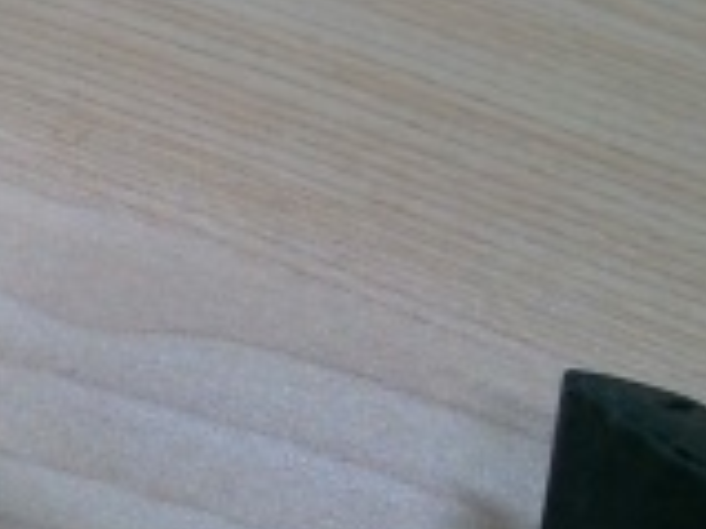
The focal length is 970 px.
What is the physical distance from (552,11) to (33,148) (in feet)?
0.28

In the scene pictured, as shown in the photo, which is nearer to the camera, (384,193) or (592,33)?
(384,193)

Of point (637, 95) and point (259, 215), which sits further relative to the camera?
point (637, 95)

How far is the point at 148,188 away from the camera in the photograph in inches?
5.11

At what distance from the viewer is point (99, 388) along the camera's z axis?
0.11 metres

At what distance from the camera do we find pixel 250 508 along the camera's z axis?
10.6cm

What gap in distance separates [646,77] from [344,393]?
0.07 meters

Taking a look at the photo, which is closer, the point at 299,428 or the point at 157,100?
the point at 299,428

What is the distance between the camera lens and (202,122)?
0.14m

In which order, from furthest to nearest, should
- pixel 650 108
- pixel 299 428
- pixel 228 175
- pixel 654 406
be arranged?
pixel 650 108, pixel 228 175, pixel 299 428, pixel 654 406

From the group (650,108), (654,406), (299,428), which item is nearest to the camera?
(654,406)

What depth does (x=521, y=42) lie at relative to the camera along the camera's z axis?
16.0 centimetres

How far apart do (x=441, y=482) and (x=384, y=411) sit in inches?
0.42

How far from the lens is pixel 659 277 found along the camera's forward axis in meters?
0.14

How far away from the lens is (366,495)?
0.11m

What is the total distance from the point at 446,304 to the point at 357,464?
0.03m

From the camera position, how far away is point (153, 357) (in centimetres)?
11.5

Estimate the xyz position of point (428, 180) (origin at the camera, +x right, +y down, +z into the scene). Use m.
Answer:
(0.009, -0.011, 0.140)

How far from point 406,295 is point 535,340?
0.054 feet

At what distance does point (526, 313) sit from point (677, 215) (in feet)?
0.09

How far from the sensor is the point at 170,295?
12.0 cm

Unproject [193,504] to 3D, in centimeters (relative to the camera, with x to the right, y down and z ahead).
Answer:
(-1.7, 2.7, 10.5)

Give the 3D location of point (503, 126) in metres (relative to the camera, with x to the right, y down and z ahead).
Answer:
(0.020, -0.019, 0.149)
